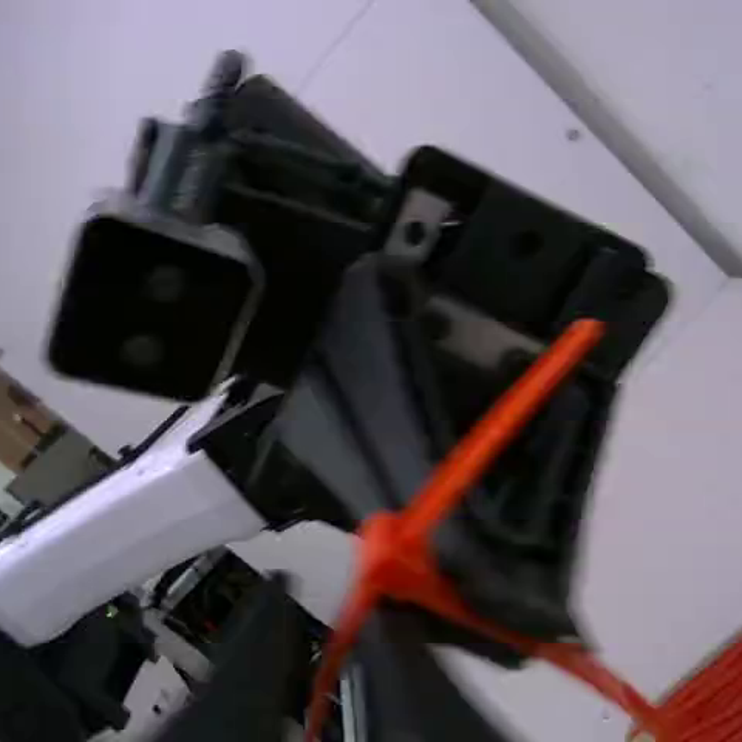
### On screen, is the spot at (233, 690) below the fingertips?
yes

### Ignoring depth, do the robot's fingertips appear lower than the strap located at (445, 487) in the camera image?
yes

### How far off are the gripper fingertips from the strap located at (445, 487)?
2.6cm

